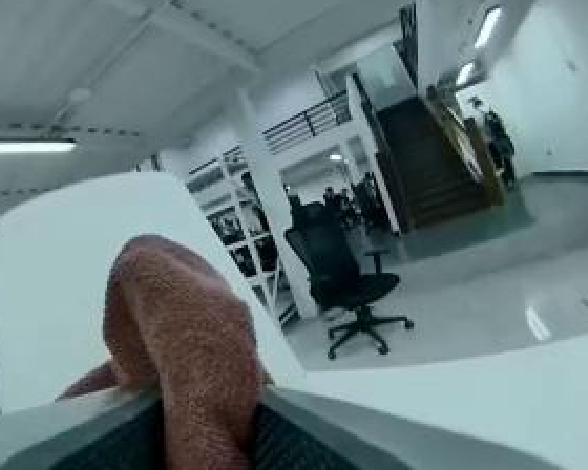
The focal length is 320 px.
Question: Work out how far the surface at [248, 84] is from the camera's viewpoint. No need to be exact.
Answer: It's 3.3 metres away.

Question: What's the 3D distance the surface at [473, 126] to the cloth seen at [190, 437]? No need to be exact.
Answer: Around 5.0 metres.

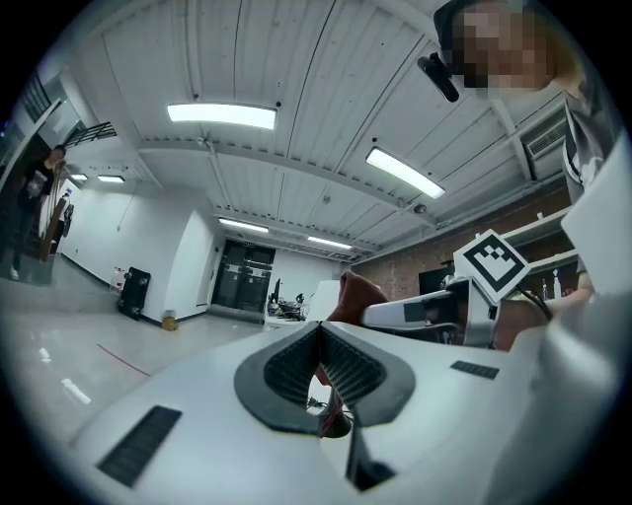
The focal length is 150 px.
Question: Work out how far the surface at [425, 127] is from the camera's viewpoint. No need to be exact.
Answer: It's 1.2 metres away.

Question: What's the 3D distance the surface at [410, 238] to the cloth seen at [358, 295]? No need to be exact.
Answer: Around 4.0 metres.

